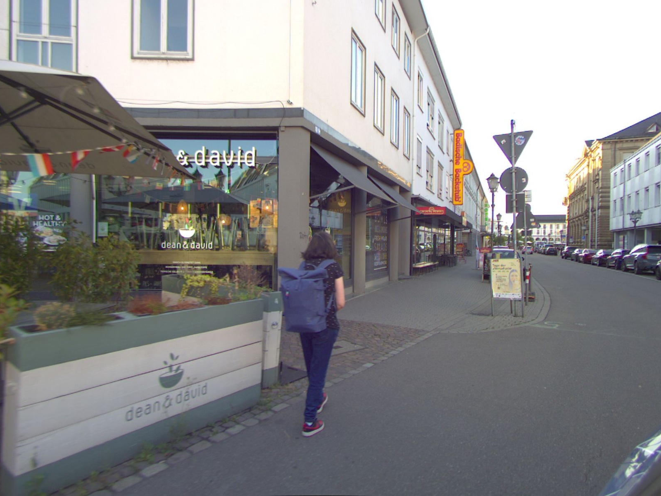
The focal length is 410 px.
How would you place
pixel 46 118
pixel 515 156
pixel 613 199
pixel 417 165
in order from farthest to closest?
pixel 613 199
pixel 417 165
pixel 515 156
pixel 46 118

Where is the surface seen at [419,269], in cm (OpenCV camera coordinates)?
(476, 108, 2202)

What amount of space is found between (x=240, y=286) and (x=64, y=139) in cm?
362

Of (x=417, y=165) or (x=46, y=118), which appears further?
(x=417, y=165)

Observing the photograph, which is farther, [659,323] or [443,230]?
[443,230]

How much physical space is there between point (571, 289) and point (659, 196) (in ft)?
114

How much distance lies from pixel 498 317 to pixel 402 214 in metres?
10.5

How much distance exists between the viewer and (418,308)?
32.0ft

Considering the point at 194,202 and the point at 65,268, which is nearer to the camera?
the point at 65,268

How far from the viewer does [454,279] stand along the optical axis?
58.4ft

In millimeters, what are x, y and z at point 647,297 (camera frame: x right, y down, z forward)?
(9247, 1391, 12201)

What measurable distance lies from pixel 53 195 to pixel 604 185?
71.4 metres

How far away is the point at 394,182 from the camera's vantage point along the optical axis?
16626mm

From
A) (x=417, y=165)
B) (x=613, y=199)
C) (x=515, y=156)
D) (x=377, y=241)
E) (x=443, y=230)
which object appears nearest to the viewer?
(x=515, y=156)

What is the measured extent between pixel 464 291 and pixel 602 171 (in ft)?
214

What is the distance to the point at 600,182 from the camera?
66.5 metres

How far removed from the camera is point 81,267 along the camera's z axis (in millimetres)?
5335

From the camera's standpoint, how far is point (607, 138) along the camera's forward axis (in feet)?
203

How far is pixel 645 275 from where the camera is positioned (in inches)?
833

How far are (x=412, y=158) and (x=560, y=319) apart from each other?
39.4 ft

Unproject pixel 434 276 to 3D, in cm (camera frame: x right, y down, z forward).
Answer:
(474, 123, 1875)

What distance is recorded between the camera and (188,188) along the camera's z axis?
12.4 meters

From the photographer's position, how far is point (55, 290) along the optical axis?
568 centimetres
